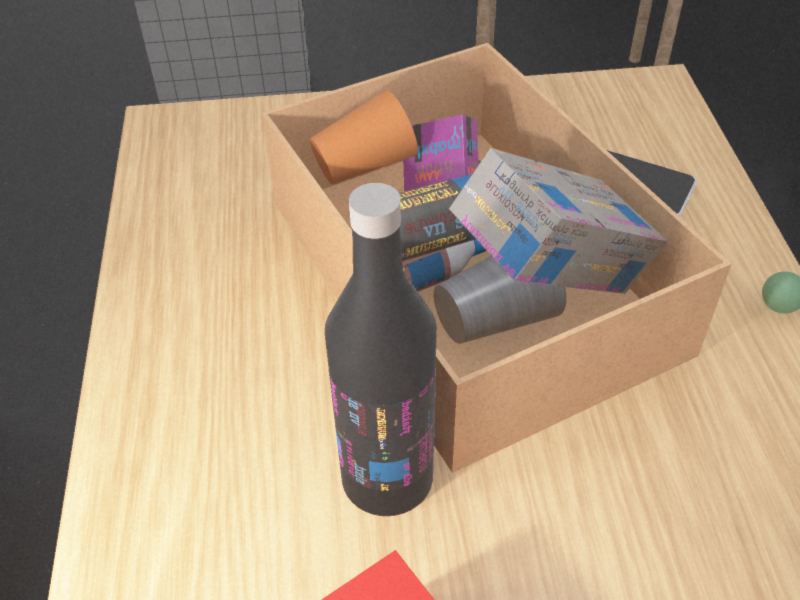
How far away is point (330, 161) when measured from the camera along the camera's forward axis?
2.792 feet

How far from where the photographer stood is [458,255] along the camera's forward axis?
86.0cm

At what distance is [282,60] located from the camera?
7.080 feet

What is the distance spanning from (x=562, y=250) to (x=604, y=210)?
0.265ft

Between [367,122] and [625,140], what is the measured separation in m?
0.349

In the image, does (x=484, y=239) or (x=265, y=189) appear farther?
(x=265, y=189)

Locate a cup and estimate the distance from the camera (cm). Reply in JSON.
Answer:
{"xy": [365, 139], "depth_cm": 85.2}

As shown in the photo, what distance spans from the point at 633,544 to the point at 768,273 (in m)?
0.345

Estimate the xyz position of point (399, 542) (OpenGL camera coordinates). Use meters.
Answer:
(0.000, -0.190, -0.708)

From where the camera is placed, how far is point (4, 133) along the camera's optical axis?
2169mm

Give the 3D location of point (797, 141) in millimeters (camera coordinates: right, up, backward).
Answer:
(924, 368, -2105)

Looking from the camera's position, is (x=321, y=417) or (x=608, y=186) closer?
(x=321, y=417)

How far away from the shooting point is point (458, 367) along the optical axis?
0.821 metres

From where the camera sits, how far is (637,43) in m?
2.294

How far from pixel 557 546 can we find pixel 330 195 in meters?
0.458

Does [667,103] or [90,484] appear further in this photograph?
[667,103]

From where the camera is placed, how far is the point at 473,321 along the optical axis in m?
0.788

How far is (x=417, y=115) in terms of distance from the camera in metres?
0.985
